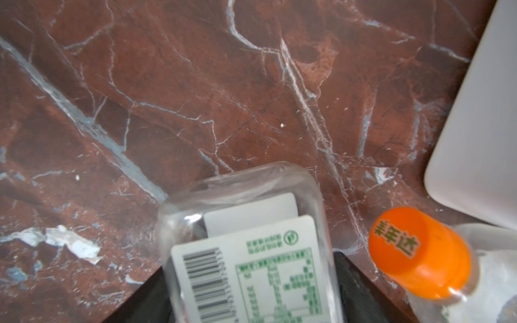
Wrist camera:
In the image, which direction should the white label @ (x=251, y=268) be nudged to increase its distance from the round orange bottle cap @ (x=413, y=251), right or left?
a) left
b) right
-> a
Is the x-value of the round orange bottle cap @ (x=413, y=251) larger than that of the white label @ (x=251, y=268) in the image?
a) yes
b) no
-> a
